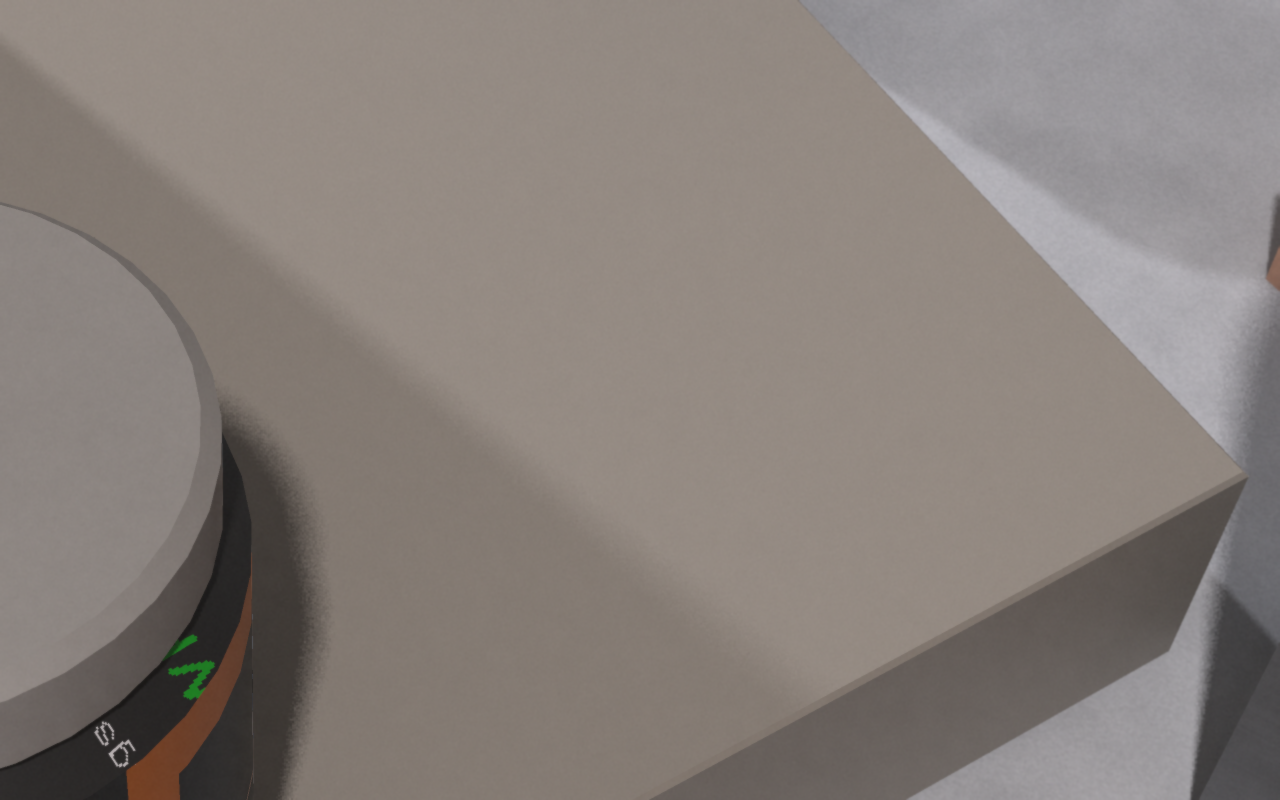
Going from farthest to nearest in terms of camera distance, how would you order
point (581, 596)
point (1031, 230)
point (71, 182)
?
point (1031, 230), point (71, 182), point (581, 596)

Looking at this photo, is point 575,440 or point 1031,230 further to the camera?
point 1031,230

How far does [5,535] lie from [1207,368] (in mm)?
282

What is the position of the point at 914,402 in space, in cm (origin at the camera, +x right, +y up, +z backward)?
(4.1, 0.0, -41.6)

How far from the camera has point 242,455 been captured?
397 millimetres

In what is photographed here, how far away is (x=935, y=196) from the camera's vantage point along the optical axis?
0.443 meters

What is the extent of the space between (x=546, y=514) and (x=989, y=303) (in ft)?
0.267

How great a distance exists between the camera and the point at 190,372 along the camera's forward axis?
0.275m

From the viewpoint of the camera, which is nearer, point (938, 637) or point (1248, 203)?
point (938, 637)

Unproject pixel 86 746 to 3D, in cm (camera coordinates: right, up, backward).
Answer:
(-5.3, -3.3, -26.7)

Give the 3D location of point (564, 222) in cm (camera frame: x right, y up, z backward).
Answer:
(-1.2, 2.7, -43.1)

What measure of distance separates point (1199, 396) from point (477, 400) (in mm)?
146

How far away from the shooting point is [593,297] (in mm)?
423

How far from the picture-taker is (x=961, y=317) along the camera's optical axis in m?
0.428

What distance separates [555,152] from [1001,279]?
0.073 m

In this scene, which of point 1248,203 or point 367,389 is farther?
point 1248,203

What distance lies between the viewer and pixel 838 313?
0.426m

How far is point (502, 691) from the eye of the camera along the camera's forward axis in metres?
0.377

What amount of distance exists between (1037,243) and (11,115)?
0.610 feet

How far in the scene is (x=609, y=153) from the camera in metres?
0.442

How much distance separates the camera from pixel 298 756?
1.206ft

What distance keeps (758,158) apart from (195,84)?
9.0cm

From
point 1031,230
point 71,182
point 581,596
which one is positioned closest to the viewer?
point 581,596
